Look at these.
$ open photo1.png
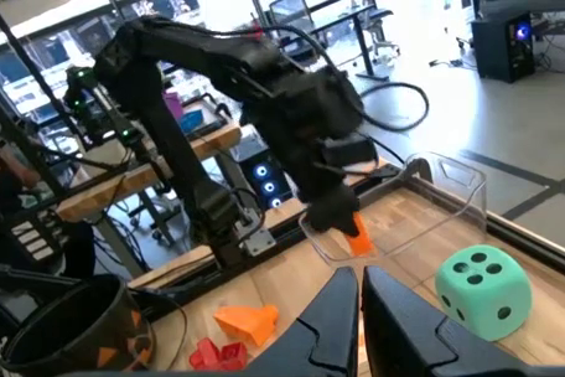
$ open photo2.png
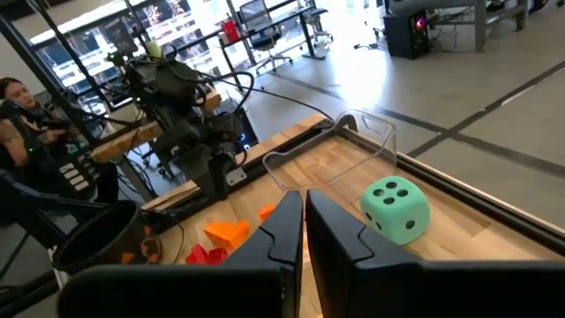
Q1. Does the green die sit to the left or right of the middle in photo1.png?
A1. Right.

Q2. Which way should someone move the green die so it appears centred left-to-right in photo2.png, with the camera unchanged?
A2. Left.

